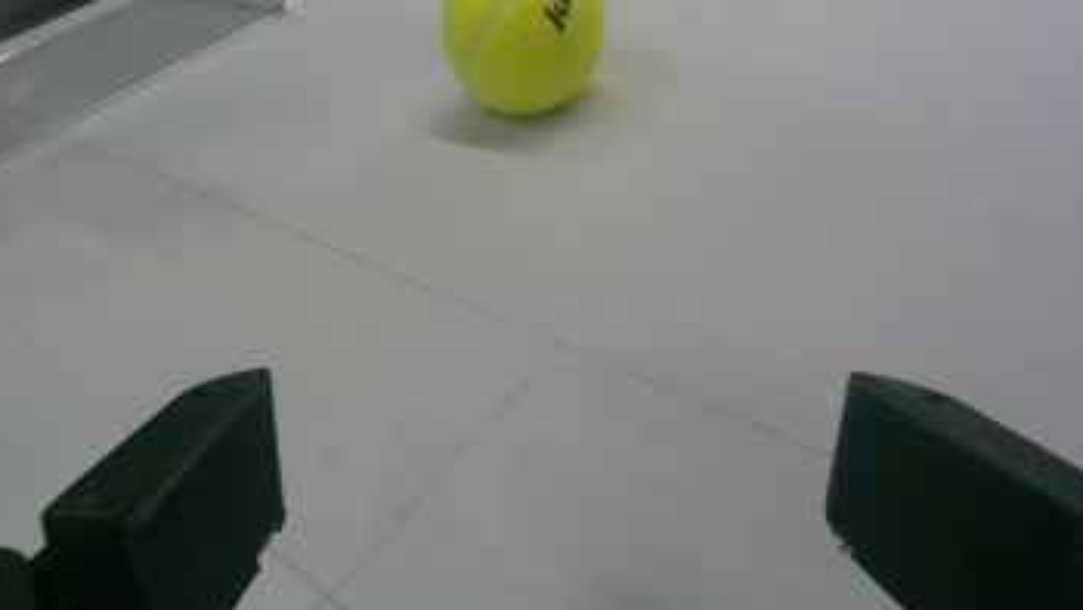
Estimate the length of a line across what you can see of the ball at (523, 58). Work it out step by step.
True span: about 6.0 cm
Endpoints: (447, 58), (598, 58)
Span in pixels = 598 - 447 = 151 px
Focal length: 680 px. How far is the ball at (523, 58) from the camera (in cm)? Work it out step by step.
Distance = focal length * true span / span in pixels = 680 * 6.0 / 151 = 27.0 cm
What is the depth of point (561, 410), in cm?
18.0
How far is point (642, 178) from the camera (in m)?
0.247
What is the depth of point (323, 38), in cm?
39.8
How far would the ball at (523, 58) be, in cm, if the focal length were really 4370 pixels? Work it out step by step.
Distance = focal length * true span / span in pixels = 4370 * 6.0 / 151 = 173.6 cm
